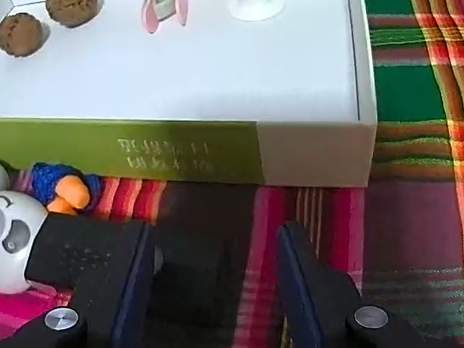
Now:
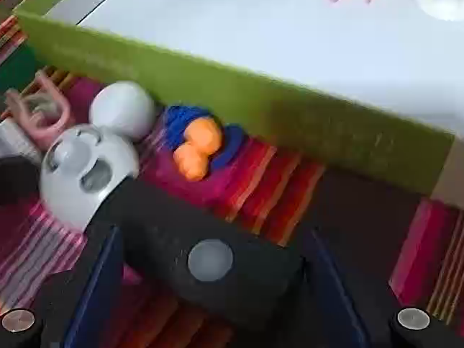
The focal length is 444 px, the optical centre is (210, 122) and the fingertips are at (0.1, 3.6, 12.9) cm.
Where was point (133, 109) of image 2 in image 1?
out of view
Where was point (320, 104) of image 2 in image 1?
[136, 131]
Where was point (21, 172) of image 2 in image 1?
out of view
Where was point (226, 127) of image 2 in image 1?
[85, 177]
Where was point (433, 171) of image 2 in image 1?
[255, 160]
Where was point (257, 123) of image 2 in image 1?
[93, 163]
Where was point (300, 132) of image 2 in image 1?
[129, 160]
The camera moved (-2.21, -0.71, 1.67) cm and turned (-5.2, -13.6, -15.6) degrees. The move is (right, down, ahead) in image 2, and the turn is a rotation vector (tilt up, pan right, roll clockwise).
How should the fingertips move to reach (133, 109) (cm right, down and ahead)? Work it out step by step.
Same point in image 1: out of view, so can't triangulate
Depth ≈ 16.8 cm
Right of the camera = (x - centre x) × depth / focal length = (133 - 210) × 16.8 / 444 = -2.9 cm
Down from the camera = (y - centre y) × depth / focal length = (109 - 122) × 16.8 / 444 = -0.5 cm
From the fingertips = (right, down, depth) - fingertips = (-2.9, -0.5, 16.8) - (0.1, 3.6, 12.9) = (-3.0, -4.1, 3.9) cm
Between the fingers? no
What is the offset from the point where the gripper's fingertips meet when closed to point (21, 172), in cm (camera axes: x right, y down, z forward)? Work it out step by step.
Same point in image 1: out of view, so can't triangulate
Depth ≈ 15.5 cm
Right of the camera ≈ -7.1 cm
Down from the camera ≈ 1.9 cm
From the fingertips = (right, down, depth) - fingertips = (-7.1, 1.9, 15.5) - (0.1, 3.6, 12.9) = (-7.2, -1.7, 2.6) cm
Between the fingers? no
